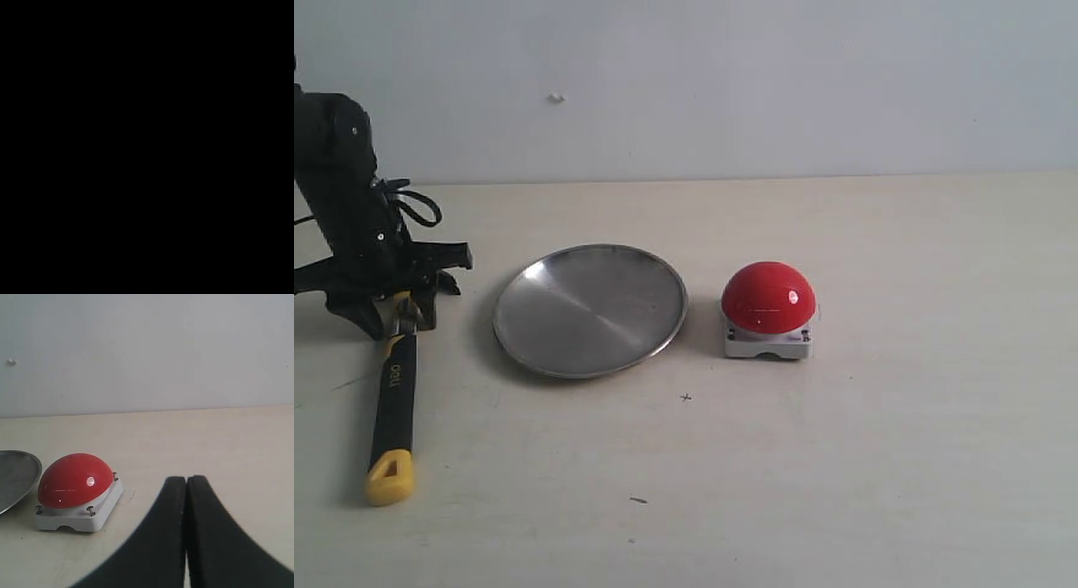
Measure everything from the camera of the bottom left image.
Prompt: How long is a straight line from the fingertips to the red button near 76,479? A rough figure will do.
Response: 13 in

